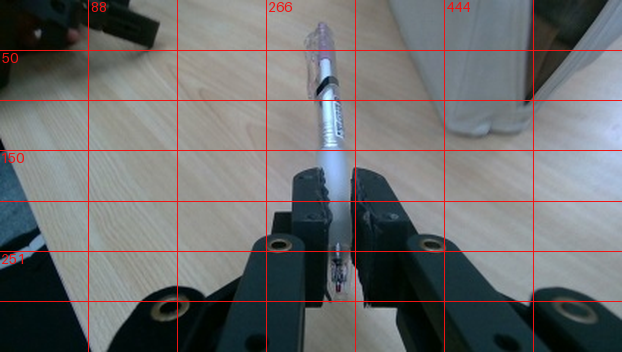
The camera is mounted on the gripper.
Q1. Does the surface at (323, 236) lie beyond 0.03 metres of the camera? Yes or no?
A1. Yes

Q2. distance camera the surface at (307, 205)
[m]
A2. About 0.081 metres

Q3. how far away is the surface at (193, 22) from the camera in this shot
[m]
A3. About 0.298 metres

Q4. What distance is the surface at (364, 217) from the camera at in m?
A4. About 0.082 metres

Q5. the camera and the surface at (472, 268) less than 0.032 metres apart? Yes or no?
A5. No

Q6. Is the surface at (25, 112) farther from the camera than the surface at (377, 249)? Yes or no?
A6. Yes

